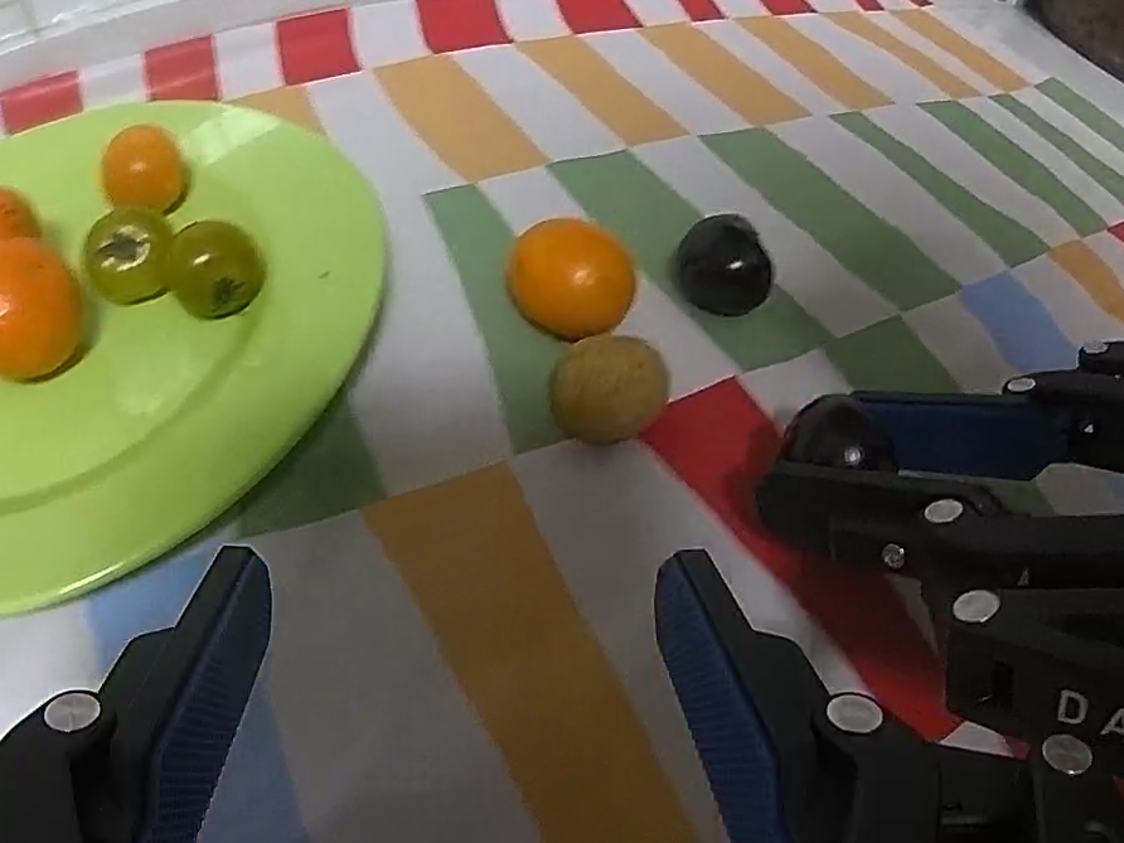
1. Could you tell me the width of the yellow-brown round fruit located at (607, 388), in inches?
roughly 1.1 inches
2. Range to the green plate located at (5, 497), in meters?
roughly 0.171 meters
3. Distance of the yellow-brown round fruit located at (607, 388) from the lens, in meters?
roughly 0.177 meters
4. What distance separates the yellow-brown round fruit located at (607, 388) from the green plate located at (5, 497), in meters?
roughly 0.153 meters
